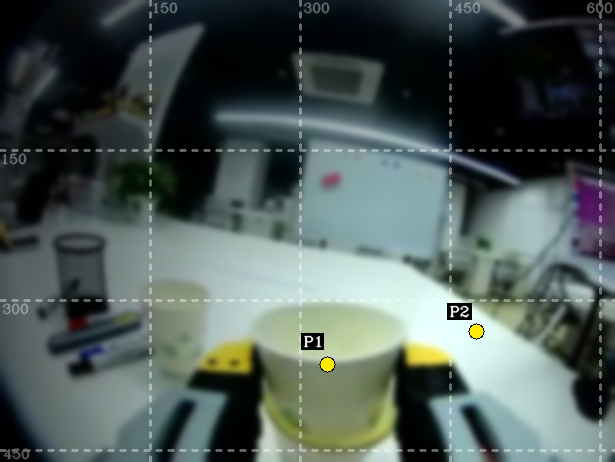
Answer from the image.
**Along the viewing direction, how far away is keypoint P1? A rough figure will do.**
0.06 m

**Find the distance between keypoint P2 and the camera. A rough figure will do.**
0.35 m

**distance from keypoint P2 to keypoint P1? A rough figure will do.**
0.47 m

